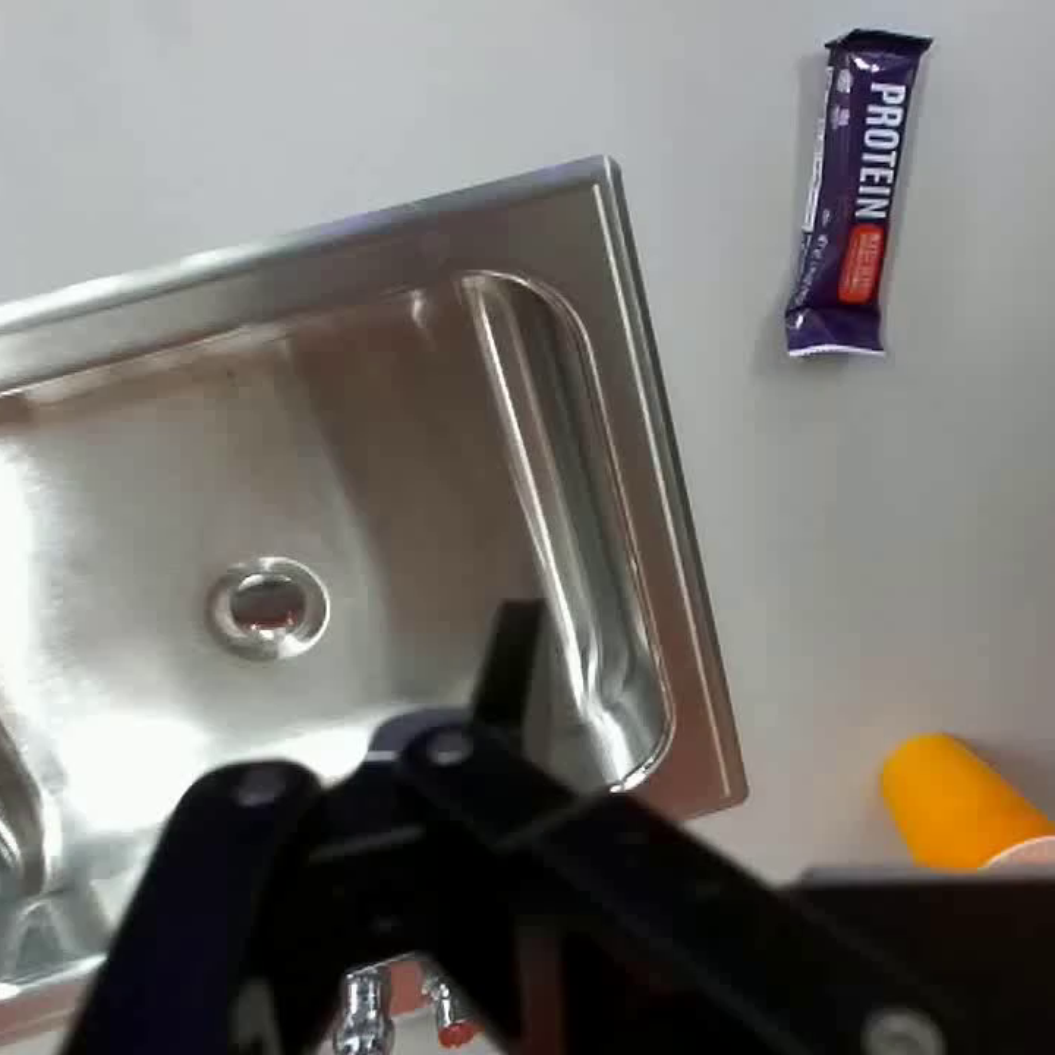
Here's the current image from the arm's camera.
Side to side, the width of the drain seen at <270, 595> is about 6 cm.
The camera sees the drain seen at <270, 595> at a depth of 60 cm.
